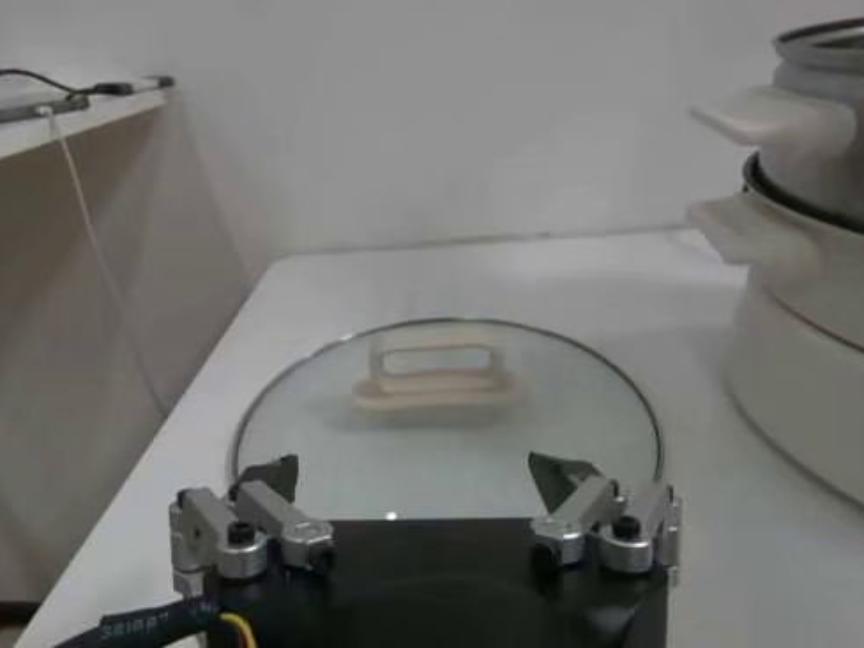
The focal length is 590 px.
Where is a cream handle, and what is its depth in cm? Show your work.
Pixel: (771, 119)
Edge pixels: (704, 107), (854, 131)
Span in the image = √((854 − 704)² + (131 − 107)²) = 152 px
Physical span ≈ 7.0 cm
Distance = focal length × physical span / span in the image = 590 × 7.0 / 152 = 27.2 cm
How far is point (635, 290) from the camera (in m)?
0.544
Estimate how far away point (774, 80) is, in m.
0.304
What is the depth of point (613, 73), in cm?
59.7
